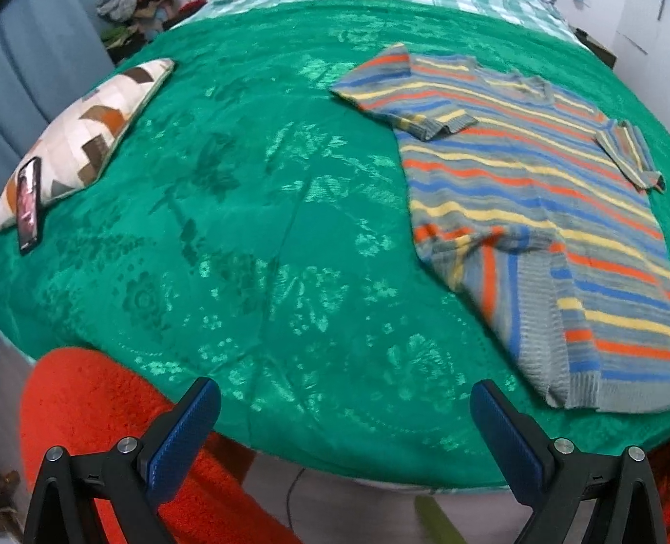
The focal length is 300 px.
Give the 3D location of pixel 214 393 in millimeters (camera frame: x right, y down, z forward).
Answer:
(-47, 46, 103)

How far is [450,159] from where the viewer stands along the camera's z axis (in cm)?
27.4

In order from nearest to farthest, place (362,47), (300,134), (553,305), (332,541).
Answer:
(553,305) < (300,134) < (362,47) < (332,541)

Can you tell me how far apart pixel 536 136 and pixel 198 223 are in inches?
16.01

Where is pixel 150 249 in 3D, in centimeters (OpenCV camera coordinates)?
(-17.6, -2.5, 24.8)

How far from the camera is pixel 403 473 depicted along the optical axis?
0.18 m

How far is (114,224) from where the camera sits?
0.894 feet

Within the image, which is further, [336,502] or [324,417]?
[336,502]

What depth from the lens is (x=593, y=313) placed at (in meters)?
0.18

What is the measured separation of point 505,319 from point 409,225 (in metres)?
0.11

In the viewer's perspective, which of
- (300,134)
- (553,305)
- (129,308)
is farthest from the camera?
(300,134)

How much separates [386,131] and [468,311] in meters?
0.21

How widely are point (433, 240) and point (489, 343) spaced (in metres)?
0.09

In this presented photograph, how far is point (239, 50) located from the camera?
1.574 feet

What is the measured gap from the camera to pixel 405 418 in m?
0.19

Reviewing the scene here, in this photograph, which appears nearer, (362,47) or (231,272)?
(231,272)

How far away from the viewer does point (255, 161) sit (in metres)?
0.29

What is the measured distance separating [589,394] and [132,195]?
19.59 inches

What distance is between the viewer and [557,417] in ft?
0.54

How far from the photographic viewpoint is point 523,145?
283 mm

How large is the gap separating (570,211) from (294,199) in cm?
27.1

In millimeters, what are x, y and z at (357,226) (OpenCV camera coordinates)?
(18, -37, 240)

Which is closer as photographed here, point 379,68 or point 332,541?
point 379,68
